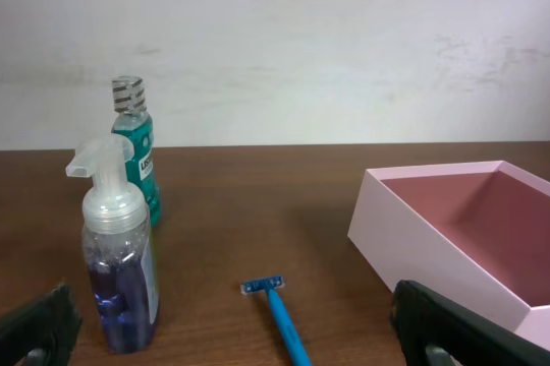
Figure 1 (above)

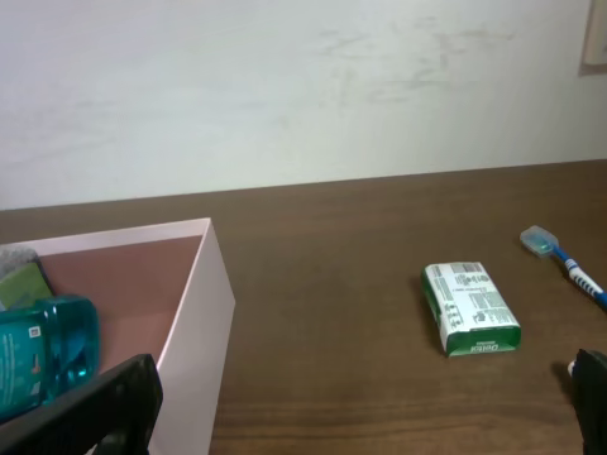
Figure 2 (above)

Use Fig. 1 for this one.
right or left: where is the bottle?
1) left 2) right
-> 1)
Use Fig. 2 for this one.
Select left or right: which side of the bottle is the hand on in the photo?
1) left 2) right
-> 2)
